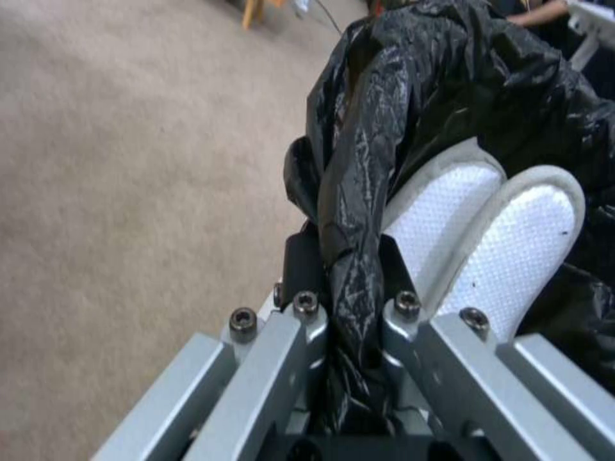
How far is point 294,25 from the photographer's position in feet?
6.32

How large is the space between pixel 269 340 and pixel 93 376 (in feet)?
1.71

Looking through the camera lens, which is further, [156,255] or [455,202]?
[156,255]

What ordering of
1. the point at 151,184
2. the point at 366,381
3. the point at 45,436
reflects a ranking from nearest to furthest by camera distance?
the point at 366,381, the point at 45,436, the point at 151,184

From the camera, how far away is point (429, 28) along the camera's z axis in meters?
0.14

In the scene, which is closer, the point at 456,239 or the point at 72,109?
the point at 456,239

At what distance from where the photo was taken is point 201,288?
2.064 ft

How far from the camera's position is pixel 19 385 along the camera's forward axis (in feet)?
1.40

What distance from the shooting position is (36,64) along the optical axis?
79.9 centimetres

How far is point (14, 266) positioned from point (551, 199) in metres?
0.71

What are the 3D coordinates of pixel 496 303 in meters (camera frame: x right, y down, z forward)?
(0.119, 0.034, 0.196)

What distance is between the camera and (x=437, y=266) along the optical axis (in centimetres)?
19.3

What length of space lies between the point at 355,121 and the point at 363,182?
1.9cm

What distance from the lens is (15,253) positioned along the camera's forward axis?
52.1 cm

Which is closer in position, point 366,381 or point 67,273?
point 366,381

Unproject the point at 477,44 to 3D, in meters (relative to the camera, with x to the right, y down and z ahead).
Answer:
(0.089, -0.073, 0.160)

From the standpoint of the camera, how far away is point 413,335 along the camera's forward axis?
0.09 metres

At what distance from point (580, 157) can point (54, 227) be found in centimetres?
74.4

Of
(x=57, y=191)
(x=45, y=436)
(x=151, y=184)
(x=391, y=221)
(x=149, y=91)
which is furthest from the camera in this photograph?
(x=149, y=91)

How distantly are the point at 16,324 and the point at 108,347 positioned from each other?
12.7cm

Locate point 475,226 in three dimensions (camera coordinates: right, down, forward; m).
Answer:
(0.099, -0.002, 0.182)

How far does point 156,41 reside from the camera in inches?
44.12

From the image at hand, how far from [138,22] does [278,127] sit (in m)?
0.60
